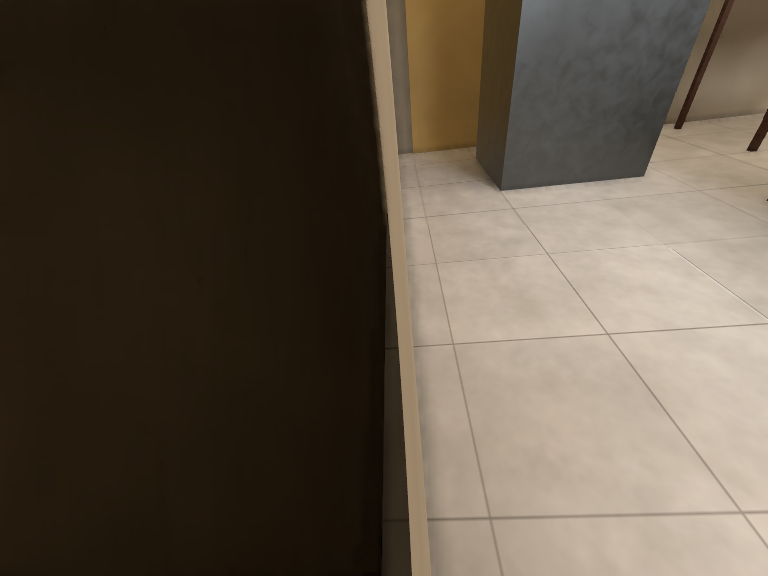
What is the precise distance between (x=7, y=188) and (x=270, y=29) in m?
0.22

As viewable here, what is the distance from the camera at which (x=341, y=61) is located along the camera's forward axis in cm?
52.6

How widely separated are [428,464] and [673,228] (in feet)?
4.20

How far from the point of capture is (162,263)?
10.6cm

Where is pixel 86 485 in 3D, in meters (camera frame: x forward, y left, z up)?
(0.077, 0.072, -0.048)

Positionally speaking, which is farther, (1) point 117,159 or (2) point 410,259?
(2) point 410,259

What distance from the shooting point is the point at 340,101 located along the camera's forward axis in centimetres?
48.4

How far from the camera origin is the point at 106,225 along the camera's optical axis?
87 millimetres

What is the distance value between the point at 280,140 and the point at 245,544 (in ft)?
0.76

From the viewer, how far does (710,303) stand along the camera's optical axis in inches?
34.70

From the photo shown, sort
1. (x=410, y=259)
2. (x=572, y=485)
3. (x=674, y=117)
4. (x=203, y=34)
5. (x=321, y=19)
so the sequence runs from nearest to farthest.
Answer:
(x=203, y=34) → (x=321, y=19) → (x=572, y=485) → (x=410, y=259) → (x=674, y=117)

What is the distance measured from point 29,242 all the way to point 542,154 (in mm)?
1802

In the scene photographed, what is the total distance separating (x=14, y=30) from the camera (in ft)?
0.23

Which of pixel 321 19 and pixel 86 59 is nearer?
pixel 86 59

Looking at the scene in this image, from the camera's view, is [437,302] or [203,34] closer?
[203,34]

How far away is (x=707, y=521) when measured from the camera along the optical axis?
1.688ft

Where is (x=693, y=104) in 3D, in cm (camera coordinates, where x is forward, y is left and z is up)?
(216.8, -210.4, 124.7)

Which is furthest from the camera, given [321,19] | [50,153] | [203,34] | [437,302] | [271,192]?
[437,302]

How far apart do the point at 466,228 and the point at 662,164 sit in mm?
1226

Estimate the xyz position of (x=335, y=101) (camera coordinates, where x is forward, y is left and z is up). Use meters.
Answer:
(0.443, 0.067, 0.259)

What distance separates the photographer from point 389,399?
0.76m

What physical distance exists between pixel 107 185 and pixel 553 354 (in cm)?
89.8

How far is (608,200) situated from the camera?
4.695 feet
